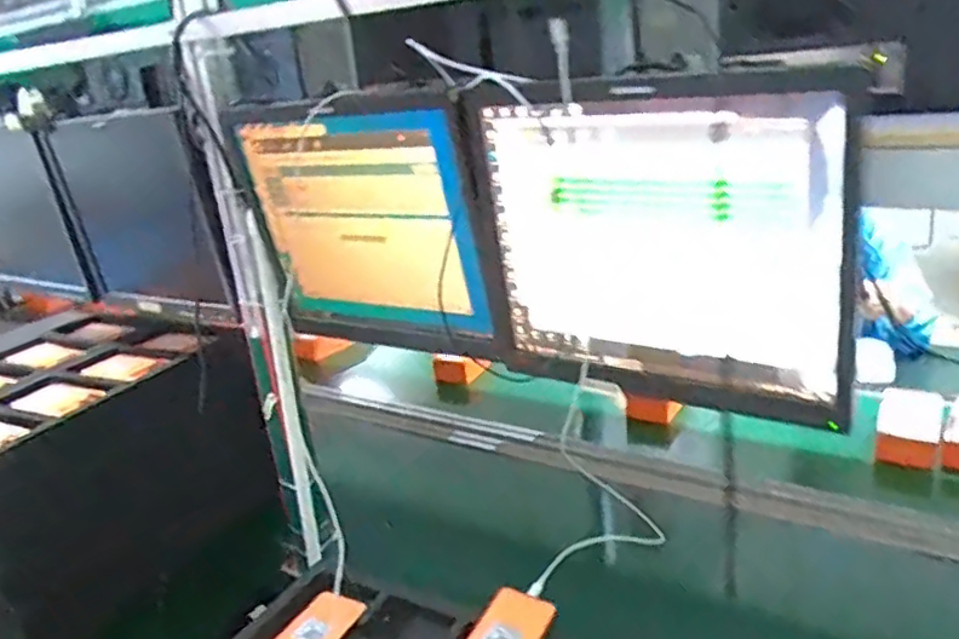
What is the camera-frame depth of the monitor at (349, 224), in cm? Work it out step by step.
Edge pixels: (368, 94), (422, 349)
Actual size across the line of sight ≈ 32.2 cm
Size in pixels = √((422 - 368)² + (349 - 94)²) = 261 px
Focal length ≈ 740 px
Depth = focal length × actual size / size in pixels = 740 × 32.2 / 261 = 91.3 cm
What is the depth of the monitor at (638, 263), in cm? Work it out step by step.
Edge pixels: (478, 240), (853, 243)
Actual size across the line of sight ≈ 35.7 cm
Size in pixels = √((853 - 478)² + (243 - 240)²) = 375 px
Depth = focal length × actual size / size in pixels = 740 × 35.7 / 375 = 70.4 cm
